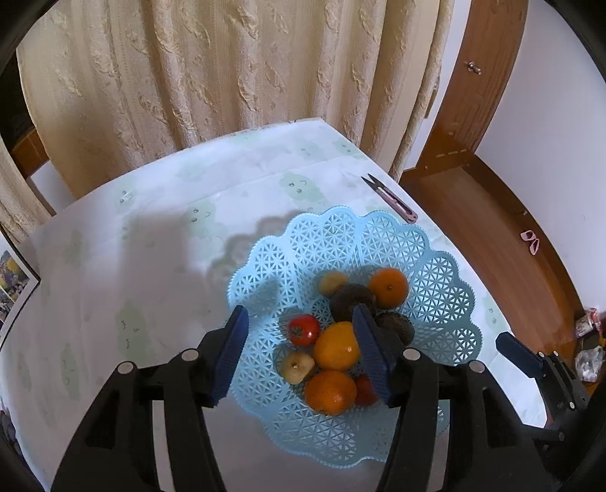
For this image, determine the depth of the point at <385, 217>. (in centimetres)
21.3 centimeters.

Depth comparison between the point at <252, 311> and the point at <458, 371>: which is farther?
The point at <252, 311>.

What's the camera's distance to the point at <466, 243>? (in centimetres)
124.8 centimeters.

I need to know which is nearer the camera, the point at <294, 257> or the point at <373, 352>.
The point at <373, 352>.

Work out how far the point at <278, 383> is from the camera's viewpoint. (in centimetres)
15.7 centimeters.

Can you measure the point at <373, 352> to the point at <278, 383>? (in centimetres)
10.5 centimeters.

